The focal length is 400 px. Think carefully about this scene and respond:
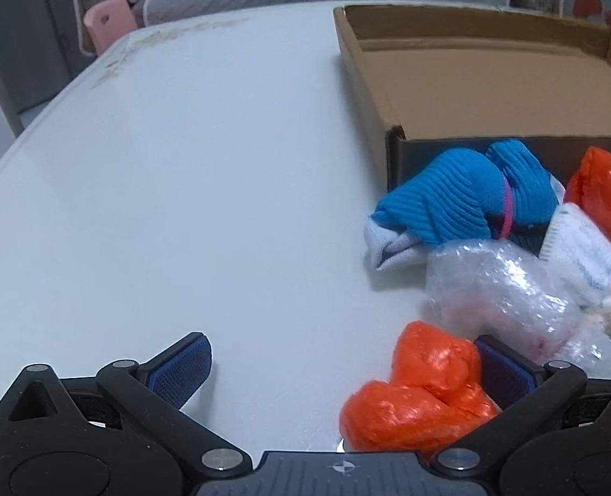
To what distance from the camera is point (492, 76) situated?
0.284m

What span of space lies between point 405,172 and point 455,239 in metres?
0.042

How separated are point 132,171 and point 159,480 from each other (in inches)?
11.63

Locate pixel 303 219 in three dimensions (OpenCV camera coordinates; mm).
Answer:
(-1, -16, 229)

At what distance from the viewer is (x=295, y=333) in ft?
0.588

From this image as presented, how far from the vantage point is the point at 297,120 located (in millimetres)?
304

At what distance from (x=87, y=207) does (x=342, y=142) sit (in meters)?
0.205

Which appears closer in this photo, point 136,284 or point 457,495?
point 457,495

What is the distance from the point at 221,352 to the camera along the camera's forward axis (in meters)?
0.180

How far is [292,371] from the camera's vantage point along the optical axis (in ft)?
0.546

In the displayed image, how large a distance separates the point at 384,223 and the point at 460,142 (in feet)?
0.168

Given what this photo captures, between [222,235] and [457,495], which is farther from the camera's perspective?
[222,235]

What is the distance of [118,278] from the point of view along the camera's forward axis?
22.6 cm

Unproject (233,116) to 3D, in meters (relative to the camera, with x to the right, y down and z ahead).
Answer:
(-0.064, -0.113, 0.330)

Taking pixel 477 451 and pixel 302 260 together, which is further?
pixel 302 260

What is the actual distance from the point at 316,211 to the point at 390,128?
0.075 meters

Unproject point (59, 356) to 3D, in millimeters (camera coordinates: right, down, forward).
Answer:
(-144, 62, 195)

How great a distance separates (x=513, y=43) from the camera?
0.316 m

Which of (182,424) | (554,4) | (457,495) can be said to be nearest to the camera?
(457,495)

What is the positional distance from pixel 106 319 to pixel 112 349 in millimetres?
22

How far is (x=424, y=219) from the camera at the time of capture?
0.517 feet

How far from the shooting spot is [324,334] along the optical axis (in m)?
0.175

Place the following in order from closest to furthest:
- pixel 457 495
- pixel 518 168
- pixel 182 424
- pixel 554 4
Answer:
pixel 457 495 < pixel 182 424 < pixel 518 168 < pixel 554 4
